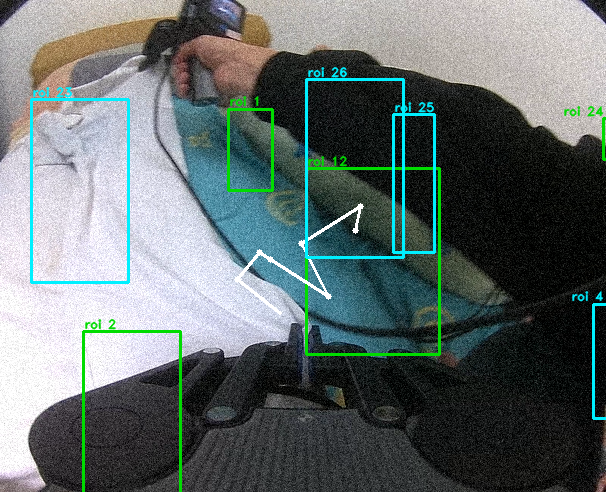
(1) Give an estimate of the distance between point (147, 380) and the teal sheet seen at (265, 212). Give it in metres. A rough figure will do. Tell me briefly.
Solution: approx 0.29 m
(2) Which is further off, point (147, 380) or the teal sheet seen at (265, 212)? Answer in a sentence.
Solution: I think the teal sheet seen at (265, 212).
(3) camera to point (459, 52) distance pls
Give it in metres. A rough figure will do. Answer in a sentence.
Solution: Point (459, 52) sits about 0.56 m away.
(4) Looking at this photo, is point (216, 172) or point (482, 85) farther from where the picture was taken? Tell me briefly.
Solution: point (482, 85)
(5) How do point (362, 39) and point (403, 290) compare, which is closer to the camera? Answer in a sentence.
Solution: Point (403, 290) is closest.
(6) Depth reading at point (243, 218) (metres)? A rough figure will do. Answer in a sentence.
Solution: The depth is 0.32 m.
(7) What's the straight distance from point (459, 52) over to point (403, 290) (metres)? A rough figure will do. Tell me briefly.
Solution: 0.77 m or so.
